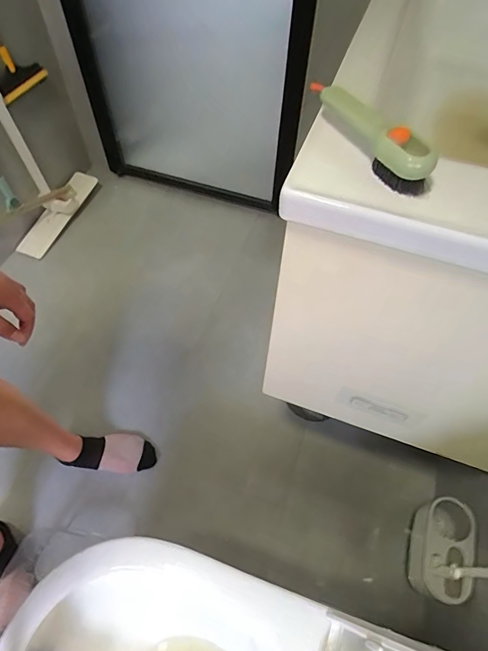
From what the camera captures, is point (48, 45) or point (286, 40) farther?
point (48, 45)

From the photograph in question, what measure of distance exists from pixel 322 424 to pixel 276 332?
60.7 cm

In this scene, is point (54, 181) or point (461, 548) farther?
point (54, 181)

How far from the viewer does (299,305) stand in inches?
22.92

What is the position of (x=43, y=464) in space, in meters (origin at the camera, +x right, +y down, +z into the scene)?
(-0.546, 0.377, 1.079)

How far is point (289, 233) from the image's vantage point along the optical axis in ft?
1.470

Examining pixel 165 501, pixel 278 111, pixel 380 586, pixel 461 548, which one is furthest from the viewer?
pixel 278 111

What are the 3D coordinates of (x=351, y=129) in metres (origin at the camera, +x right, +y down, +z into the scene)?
(0.121, -0.219, 0.443)

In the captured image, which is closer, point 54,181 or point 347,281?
point 347,281

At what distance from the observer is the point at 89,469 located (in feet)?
3.519

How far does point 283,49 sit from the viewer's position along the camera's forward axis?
1.131m

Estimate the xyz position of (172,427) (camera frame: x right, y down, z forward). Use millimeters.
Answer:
(-218, 310, 1213)

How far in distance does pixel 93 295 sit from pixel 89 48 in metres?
0.833

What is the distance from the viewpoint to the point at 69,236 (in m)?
1.581

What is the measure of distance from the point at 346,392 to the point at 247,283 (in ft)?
2.604

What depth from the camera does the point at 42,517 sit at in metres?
1.031

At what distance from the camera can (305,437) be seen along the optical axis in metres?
1.167

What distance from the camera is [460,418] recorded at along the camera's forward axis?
0.638 meters

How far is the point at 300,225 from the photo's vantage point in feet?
1.408

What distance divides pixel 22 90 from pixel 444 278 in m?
1.373

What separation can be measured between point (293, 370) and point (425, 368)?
22.3 centimetres

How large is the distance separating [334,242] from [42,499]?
103.5 centimetres

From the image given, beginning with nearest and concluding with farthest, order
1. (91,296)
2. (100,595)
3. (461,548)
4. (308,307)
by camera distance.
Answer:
1. (308,307)
2. (100,595)
3. (461,548)
4. (91,296)
